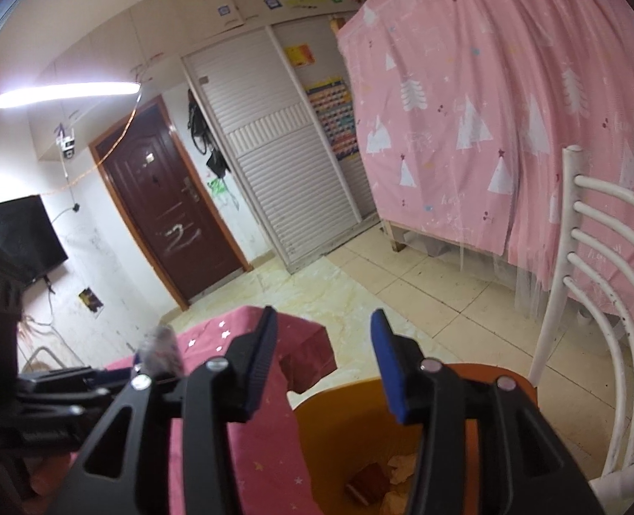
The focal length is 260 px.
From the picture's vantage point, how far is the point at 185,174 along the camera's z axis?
222.6cm

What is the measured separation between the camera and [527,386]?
33.8cm

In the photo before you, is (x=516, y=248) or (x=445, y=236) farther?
(x=445, y=236)

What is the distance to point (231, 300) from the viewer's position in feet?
7.378

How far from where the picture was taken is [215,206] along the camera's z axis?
2.377 m

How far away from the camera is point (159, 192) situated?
7.163 feet

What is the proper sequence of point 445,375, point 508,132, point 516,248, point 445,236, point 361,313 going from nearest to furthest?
point 445,375 < point 508,132 < point 516,248 < point 445,236 < point 361,313

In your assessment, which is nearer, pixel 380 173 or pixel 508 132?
pixel 508 132

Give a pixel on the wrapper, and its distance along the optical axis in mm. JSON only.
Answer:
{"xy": [162, 347], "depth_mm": 131}

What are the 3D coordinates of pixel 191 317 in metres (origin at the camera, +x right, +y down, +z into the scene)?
(-1.221, 0.585, 2.301)

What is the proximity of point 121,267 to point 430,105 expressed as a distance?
2.893 meters

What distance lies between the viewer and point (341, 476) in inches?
13.62

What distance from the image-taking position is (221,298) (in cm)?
238.0

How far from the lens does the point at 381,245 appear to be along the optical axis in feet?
6.367

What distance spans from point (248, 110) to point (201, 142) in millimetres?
443

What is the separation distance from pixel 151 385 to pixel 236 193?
253.4 centimetres

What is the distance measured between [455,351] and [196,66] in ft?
7.931

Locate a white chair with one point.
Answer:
(608, 332)

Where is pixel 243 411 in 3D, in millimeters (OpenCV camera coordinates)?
(-21, 44, 64)
